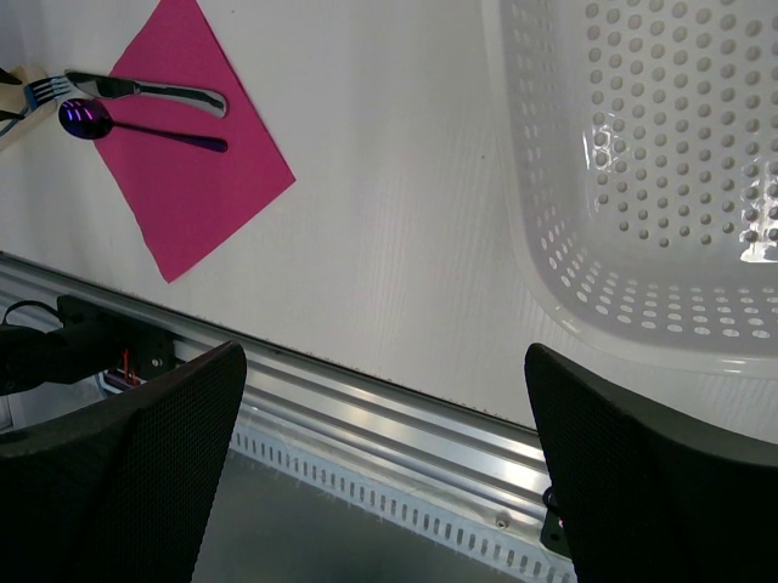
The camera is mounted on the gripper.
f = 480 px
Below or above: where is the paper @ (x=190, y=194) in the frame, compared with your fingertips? above
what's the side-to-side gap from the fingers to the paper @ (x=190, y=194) 19.1 cm left
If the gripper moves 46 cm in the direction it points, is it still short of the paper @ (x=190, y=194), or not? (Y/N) N
